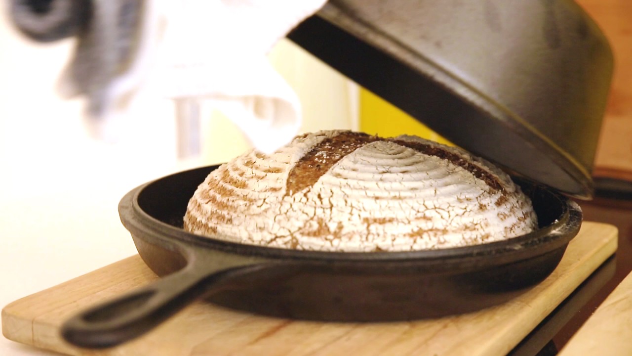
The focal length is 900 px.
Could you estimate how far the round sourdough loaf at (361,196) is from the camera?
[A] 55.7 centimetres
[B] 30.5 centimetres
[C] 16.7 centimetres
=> A
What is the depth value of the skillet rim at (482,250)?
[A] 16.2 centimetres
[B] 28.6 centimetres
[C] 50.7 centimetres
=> C
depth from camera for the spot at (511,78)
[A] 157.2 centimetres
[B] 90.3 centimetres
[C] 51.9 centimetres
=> C
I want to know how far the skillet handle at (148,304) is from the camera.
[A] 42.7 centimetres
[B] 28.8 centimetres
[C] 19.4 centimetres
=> A
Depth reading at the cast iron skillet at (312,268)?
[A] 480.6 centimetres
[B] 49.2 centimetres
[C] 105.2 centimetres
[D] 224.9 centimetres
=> B
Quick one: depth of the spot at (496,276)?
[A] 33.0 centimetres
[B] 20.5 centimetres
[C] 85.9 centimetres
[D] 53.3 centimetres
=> D
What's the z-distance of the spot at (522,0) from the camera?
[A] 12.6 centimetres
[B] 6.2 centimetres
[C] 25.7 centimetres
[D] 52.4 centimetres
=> D
